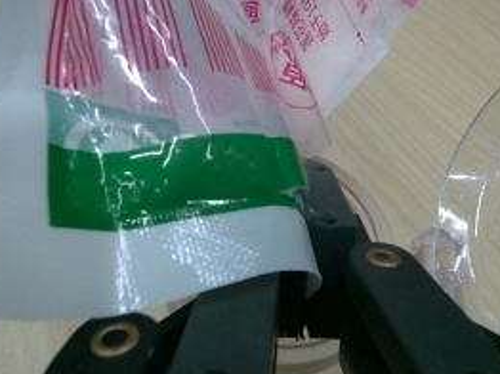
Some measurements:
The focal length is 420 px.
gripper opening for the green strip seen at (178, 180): 15 millimeters
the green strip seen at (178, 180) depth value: 80 millimeters
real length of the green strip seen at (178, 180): 51 millimeters
